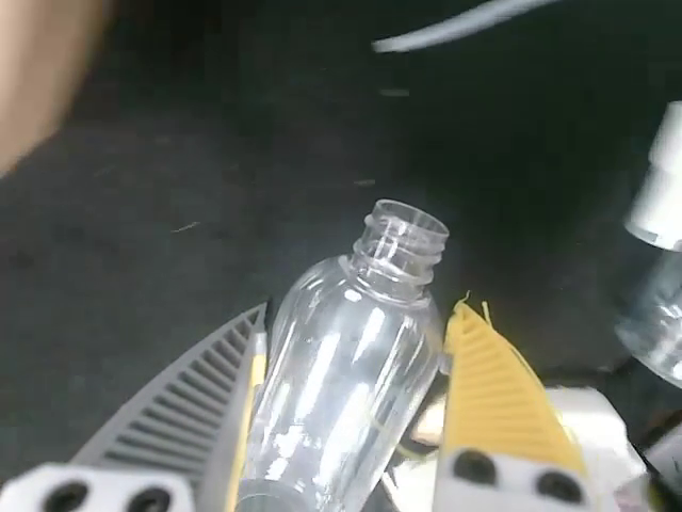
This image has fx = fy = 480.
Operator: Estimate the distance between the camera and the black table at [192, 193].
Robot: That's 15.5 centimeters.
Operator: Estimate the distance between the camera and the thin white dip tube at [459, 24].
Robot: That's 13.6 centimeters.
Operator: Estimate the distance between the camera and the spot at [600, 173].
Robot: That's 16.1 centimeters.
